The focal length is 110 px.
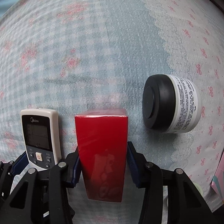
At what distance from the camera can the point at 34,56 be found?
0.348 feet

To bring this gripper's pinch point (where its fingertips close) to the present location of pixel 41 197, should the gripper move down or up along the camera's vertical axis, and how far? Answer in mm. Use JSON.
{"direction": "down", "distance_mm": 20}

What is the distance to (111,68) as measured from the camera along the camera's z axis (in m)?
0.107

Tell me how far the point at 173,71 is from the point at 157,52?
0.097ft

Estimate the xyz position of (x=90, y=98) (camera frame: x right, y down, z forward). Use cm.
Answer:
(-2.2, -1.4, 11.2)

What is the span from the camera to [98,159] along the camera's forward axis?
0.080 metres

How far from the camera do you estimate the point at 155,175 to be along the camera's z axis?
0.061 meters

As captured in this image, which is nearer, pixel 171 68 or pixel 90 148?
pixel 90 148

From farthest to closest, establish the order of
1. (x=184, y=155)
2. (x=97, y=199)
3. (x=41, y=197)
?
(x=184, y=155), (x=97, y=199), (x=41, y=197)

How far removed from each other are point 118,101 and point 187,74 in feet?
0.316

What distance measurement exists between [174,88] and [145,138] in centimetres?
6.9

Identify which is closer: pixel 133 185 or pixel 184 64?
pixel 184 64

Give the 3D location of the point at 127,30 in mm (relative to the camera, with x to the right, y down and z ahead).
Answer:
(20, -99, 100)

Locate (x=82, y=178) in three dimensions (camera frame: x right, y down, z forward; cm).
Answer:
(-4.0, 9.5, 12.5)

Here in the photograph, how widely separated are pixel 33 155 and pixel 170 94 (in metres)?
0.162

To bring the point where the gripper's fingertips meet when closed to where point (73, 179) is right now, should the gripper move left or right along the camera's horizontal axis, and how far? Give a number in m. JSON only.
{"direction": "left", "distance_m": 0.019}

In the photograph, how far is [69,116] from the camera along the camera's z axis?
11.5 cm

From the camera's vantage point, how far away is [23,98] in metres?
0.114

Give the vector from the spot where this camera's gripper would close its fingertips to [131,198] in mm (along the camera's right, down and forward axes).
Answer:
(43, 99, 3)

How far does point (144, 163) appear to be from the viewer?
3.08 inches

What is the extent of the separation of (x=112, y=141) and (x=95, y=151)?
0.64 inches

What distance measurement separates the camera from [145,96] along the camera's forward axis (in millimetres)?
100

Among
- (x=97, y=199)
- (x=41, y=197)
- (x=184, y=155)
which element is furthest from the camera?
(x=184, y=155)

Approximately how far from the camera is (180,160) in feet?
0.388

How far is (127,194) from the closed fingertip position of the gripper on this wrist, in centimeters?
9.2

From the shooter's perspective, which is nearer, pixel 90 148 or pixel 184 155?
pixel 90 148

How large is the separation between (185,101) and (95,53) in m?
0.100
